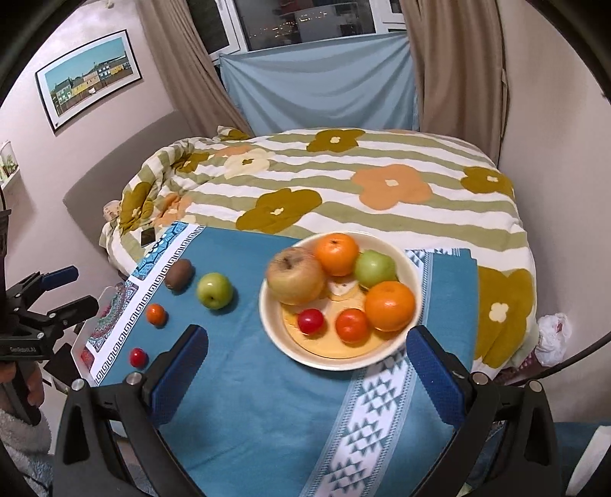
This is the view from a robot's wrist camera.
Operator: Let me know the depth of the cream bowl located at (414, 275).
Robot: 10.6 in
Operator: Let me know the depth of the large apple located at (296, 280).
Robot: 10.4 in
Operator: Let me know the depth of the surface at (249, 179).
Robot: 38.6 in
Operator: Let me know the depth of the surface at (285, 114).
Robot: 55.4 in
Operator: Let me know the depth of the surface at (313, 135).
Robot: 44.0 in
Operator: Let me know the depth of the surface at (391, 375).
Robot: 9.0 in
